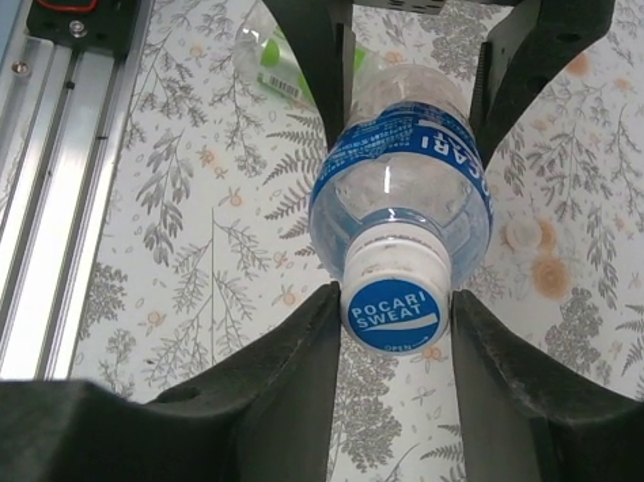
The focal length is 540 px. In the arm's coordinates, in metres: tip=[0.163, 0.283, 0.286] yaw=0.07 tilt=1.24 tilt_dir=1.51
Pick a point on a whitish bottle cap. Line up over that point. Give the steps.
Whitish bottle cap: pixel (393, 296)
Going straight down, the gripper lands at: (395, 301)
Error right in the picture ≈ -0.005 m
Error up in the picture ≈ -0.002 m
Picture right, in the arm's axes = (cos(yaw), sin(yaw)) = (cos(0.07), sin(0.07)) = (0.998, 0.070)
Picture up, in the arm's axes = (-sin(yaw), cos(yaw)) = (-0.070, 0.998)
Move = error right * picture right + error up * picture up = -0.005 * (0.998, 0.070) + (-0.002) * (-0.070, 0.998) = (-0.005, -0.002) m
New position = tip + move = (0.163, 0.283) + (-0.005, -0.002) = (0.158, 0.281) m
Length of the move = sqrt((-0.005)^2 + (-0.002)^2) = 0.005 m
Lined up to begin with (within 0.02 m)? 0.005 < 0.02, so yes
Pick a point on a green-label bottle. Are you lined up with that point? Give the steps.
Green-label bottle: pixel (272, 52)
Going straight down, the gripper lands at: (395, 301)
Error right in the picture ≈ -0.024 m
Error up in the picture ≈ 0.242 m
Picture right, in the arm's axes = (cos(yaw), sin(yaw)) = (cos(0.07), sin(0.07)) = (0.998, 0.070)
Picture up, in the arm's axes = (-sin(yaw), cos(yaw)) = (-0.070, 0.998)
Move = error right * picture right + error up * picture up = -0.024 * (0.998, 0.070) + 0.242 * (-0.070, 0.998) = (-0.041, 0.240) m
New position = tip + move = (0.163, 0.283) + (-0.041, 0.240) = (0.122, 0.523) m
Length of the move = sqrt((-0.041)^2 + 0.240^2) = 0.243 m
Lined up (within 0.02 m)? 0.243 >= 0.02, so no
